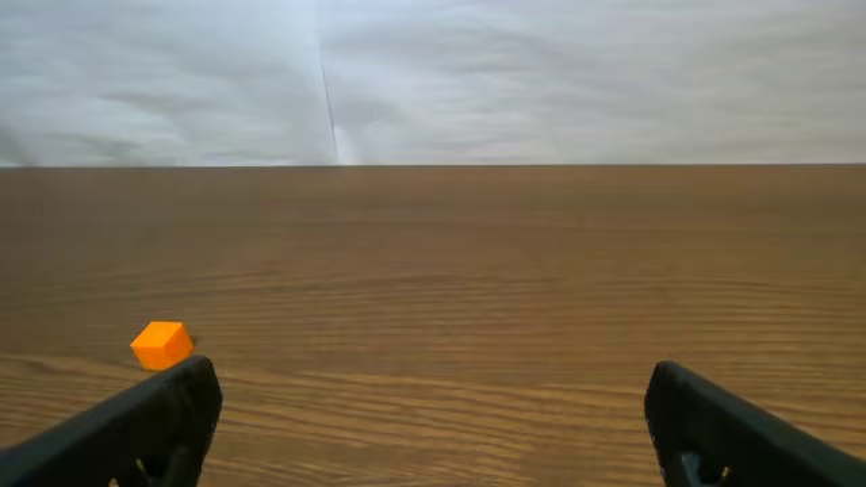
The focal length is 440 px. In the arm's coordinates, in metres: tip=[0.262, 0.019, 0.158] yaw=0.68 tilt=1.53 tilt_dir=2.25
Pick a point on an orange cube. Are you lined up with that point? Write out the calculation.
Orange cube: at (160, 345)
Going straight down, the gripper lands: below the picture
Error right in the picture: about -0.211 m
Error up in the picture: about 0.168 m
Picture right, in the arm's axes = (cos(yaw), sin(yaw)) = (cos(0.68), sin(0.68)) = (0.778, 0.629)
Picture up, in the arm's axes = (-sin(yaw), cos(yaw)) = (-0.629, 0.778)
Move = error right * picture right + error up * picture up = -0.211 * (0.778, 0.629) + 0.168 * (-0.629, 0.778) = (-0.270, -0.002) m
Goal = tip + move = (0.262, 0.019) + (-0.270, -0.002) = (-0.008, 0.017) m
Length of the move = sqrt((-0.270)^2 + (-0.002)^2) = 0.270 m
Lined up (within 0.02 m)? 0.270 >= 0.02, so no
